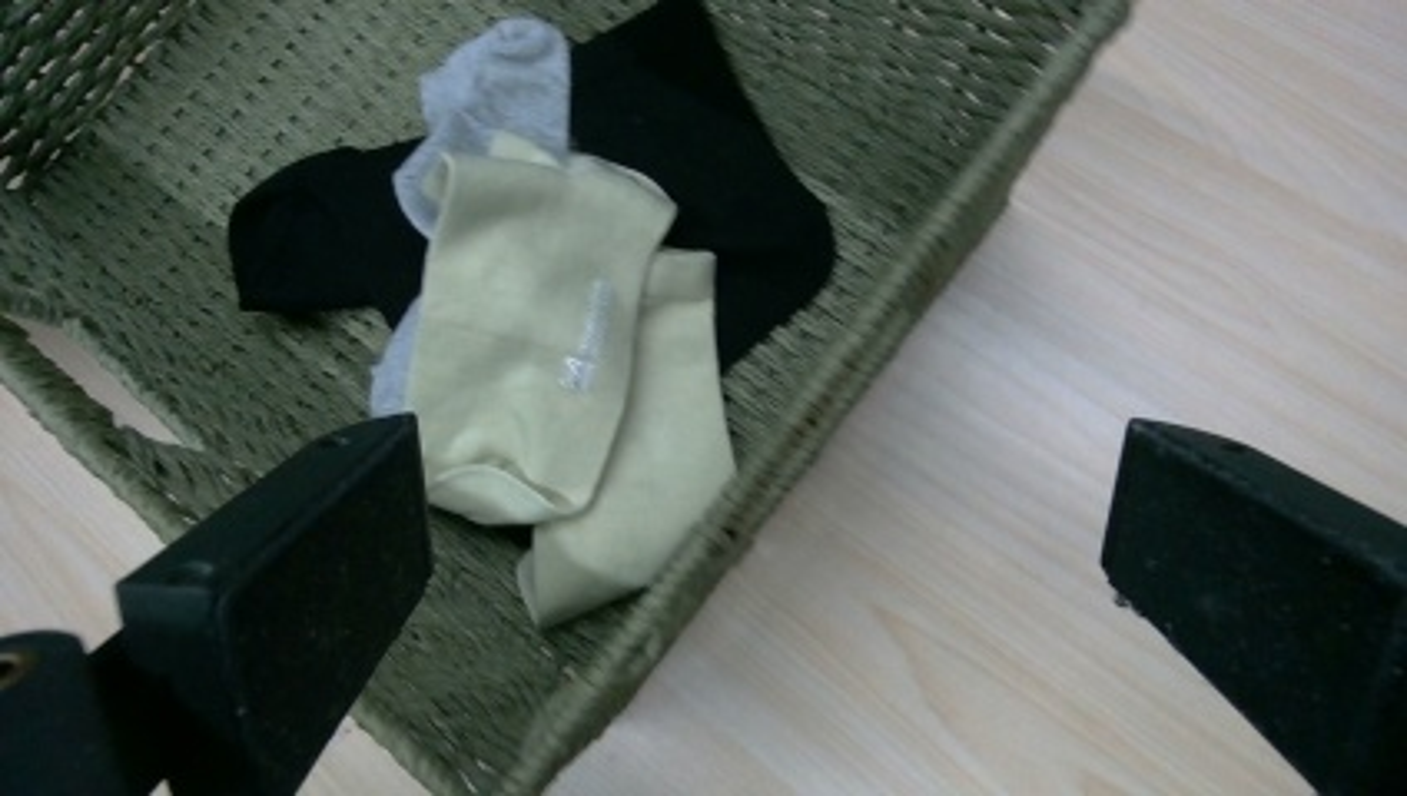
How long is the cream sock @ (549, 230) from one end to the other? Report lengths in inches. Roughly is fine. Use a full sentence.
From one end to the other, the cream sock @ (549, 230) is roughly 5 inches.
Grasp planning: width of the cream sock @ (549, 230)? Report lengths in inches. Roughly is fine. Use a full sentence.
A gripper closing on the cream sock @ (549, 230) needs an opening of about 3 inches.
How far off is the cream sock @ (549, 230) from whoever took this picture? Report lengths in inches. Roughly is fine. Use a full sentence.
The distance from the camera to the cream sock @ (549, 230) is 10 inches.
Tell me the distance from the viewpoint to the basket. Report lengths in inches. Roughly is fine. Use a full sentence.
In this image, the depth of the basket is roughly 14 inches.
What's the distance between the basket @ (177, 91) and the cream sock @ (549, 230)? Report lengths in inches. Roughly is fine. Use a full sentence.
The 3D distance between the basket @ (177, 91) and the cream sock @ (549, 230) comes to 9 inches.
